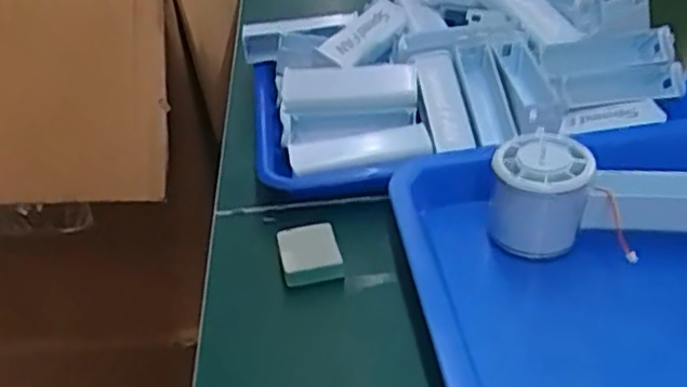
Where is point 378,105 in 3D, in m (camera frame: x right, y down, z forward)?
(0.025, -0.064, 0.526)

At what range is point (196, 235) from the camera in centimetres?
77.1

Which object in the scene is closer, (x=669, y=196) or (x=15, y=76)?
(x=669, y=196)

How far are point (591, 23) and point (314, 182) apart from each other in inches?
10.23

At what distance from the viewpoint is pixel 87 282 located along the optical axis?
2.718ft

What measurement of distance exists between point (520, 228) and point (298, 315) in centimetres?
14.5

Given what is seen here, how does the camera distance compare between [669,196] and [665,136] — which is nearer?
[669,196]

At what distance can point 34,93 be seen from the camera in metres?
0.577

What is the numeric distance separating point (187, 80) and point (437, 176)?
0.292m

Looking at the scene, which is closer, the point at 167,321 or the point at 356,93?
the point at 356,93

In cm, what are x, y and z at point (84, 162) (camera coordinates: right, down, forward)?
(-21.2, -2.5, 56.7)

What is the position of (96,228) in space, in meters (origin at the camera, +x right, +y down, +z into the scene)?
(-0.288, 0.041, 0.803)

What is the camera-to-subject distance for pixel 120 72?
0.576m

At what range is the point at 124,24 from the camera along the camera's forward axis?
582 mm

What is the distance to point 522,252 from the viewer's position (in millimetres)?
441

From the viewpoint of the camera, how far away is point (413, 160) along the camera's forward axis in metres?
0.487

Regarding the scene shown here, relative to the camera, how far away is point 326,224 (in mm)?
460

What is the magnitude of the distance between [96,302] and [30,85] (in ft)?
1.116

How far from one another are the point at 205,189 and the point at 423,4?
0.288 meters

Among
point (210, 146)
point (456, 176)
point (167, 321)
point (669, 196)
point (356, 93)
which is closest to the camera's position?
point (669, 196)

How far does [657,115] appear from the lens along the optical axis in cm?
50.2

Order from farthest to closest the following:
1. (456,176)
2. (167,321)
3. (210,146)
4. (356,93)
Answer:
(167,321)
(210,146)
(356,93)
(456,176)

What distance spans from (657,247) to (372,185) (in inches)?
7.22
